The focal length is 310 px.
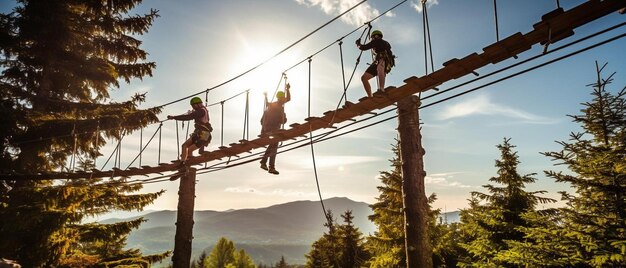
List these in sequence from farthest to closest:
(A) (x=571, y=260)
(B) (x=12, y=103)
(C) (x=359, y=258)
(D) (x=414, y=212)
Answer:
(C) (x=359, y=258), (B) (x=12, y=103), (A) (x=571, y=260), (D) (x=414, y=212)

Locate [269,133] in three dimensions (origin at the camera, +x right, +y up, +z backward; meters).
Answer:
(-1.15, 0.01, -8.27)

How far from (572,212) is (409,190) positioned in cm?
669

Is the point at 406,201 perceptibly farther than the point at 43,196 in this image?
No

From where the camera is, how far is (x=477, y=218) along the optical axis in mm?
14680

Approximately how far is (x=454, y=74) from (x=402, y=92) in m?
0.98

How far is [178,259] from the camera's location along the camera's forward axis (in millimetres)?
9039

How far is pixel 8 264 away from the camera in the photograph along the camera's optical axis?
487cm

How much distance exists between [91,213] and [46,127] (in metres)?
3.66

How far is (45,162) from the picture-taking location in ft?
41.7

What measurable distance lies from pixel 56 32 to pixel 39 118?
3861 millimetres

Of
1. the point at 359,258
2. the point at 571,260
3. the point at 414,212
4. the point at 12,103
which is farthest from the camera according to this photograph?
the point at 359,258

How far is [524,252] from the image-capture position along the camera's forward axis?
9148 mm

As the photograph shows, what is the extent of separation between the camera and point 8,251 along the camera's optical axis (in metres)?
8.16

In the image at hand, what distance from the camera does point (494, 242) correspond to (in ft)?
43.7

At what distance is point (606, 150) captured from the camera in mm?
9008

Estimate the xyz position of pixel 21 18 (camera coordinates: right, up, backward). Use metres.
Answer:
(-11.45, 4.54, -12.24)

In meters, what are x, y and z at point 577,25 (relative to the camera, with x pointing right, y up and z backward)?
(3.54, 1.45, -4.17)

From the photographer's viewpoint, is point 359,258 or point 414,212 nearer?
point 414,212

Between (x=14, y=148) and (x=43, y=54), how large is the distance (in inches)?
152

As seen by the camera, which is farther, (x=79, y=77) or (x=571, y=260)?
(x=79, y=77)

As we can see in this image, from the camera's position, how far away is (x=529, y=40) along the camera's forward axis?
14.9 ft

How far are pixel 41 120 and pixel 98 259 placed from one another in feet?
18.0
